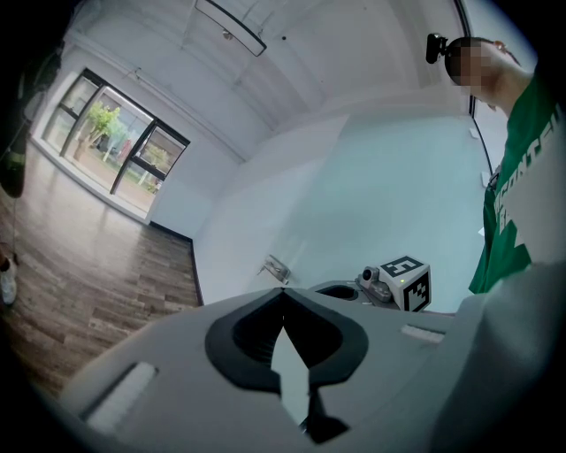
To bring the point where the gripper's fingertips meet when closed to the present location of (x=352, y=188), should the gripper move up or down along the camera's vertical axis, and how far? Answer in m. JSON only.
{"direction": "up", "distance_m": 0.258}

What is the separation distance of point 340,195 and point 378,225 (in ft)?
0.937

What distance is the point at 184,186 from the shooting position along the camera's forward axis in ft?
6.924

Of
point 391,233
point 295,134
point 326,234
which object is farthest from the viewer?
point 295,134

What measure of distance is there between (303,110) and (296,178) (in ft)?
6.710

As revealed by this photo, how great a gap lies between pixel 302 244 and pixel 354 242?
28.4cm

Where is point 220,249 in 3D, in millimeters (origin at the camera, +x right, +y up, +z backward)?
(-704, -281, -1404)

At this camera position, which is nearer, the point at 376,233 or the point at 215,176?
the point at 376,233

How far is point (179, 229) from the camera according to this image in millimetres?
2260

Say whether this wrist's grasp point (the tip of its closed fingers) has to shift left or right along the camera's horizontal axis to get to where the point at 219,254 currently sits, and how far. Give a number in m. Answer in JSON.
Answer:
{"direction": "left", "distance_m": 0.708}

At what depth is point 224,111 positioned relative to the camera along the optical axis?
77.26 inches

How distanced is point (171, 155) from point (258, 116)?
1910 mm

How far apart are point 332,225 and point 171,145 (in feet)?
10.009

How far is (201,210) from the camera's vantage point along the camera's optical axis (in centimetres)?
239.4

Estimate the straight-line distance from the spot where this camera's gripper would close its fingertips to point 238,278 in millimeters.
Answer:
1021

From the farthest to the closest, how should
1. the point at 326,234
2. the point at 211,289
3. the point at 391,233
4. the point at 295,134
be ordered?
the point at 295,134 → the point at 211,289 → the point at 326,234 → the point at 391,233

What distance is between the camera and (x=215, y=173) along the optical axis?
2357 mm

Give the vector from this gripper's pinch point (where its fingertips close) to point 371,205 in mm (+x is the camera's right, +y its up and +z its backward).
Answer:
(421, 143, -463)

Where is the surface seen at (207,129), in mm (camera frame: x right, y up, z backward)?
(-1415, 1767, -1979)

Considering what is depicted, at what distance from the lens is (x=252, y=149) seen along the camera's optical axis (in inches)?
98.20

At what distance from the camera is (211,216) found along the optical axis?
85.06 inches

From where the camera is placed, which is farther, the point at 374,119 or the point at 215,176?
the point at 215,176

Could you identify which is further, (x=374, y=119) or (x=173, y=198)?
(x=173, y=198)

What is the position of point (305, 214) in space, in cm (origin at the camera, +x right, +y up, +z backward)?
(14.1, 6.1, -83.1)

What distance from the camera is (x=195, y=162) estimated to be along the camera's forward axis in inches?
82.86

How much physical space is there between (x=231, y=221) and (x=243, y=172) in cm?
102.7

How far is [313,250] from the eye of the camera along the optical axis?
675 mm
